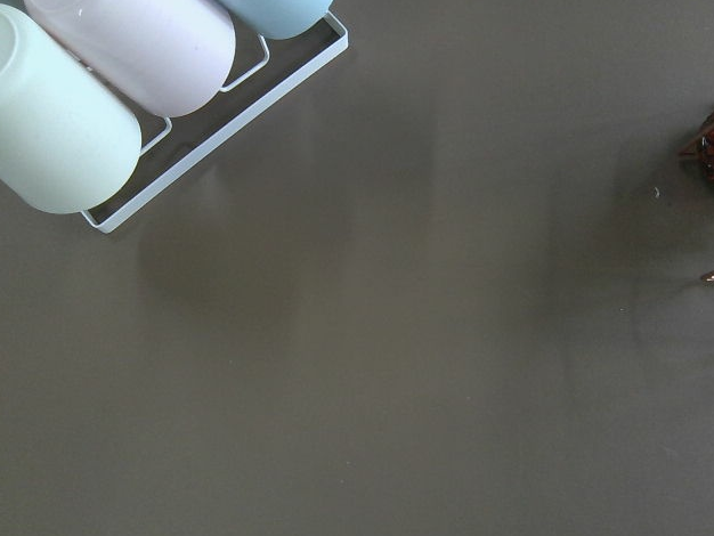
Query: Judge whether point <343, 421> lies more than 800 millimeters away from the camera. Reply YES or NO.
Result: NO
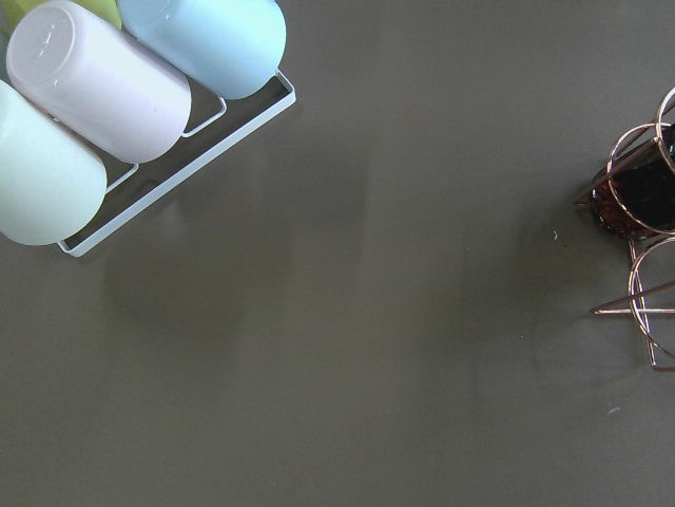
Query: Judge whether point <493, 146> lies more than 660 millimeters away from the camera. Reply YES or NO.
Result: NO
